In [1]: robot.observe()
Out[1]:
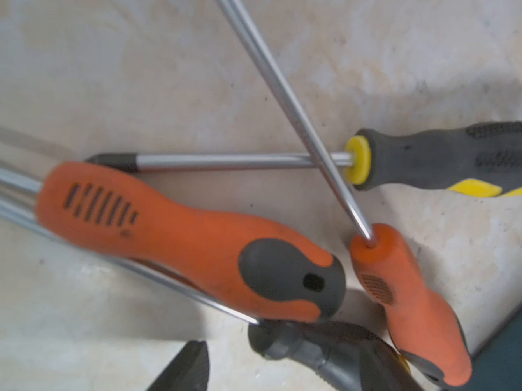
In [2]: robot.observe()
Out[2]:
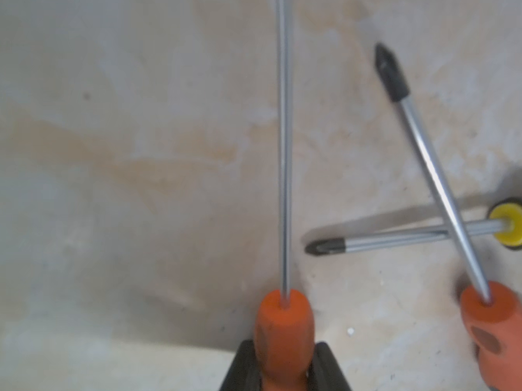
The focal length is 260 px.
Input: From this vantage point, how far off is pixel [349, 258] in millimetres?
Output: 89 mm, roughly.
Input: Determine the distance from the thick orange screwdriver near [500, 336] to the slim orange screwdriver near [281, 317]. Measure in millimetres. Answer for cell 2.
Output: I'd say 87 mm.
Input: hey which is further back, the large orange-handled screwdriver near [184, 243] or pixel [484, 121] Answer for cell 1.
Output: The more distant is pixel [484, 121].
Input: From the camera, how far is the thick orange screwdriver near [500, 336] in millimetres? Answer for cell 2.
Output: Close to 93 mm.
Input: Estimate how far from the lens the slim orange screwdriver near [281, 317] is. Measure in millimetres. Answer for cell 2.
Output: Somewhere near 78 mm.
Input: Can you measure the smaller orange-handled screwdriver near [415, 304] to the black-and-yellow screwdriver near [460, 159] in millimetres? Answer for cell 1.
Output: About 51 mm apart.
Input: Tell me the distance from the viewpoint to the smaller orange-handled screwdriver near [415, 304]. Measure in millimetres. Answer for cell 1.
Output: About 93 mm.
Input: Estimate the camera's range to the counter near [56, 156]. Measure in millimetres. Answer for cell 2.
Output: I'd estimate 61 mm.
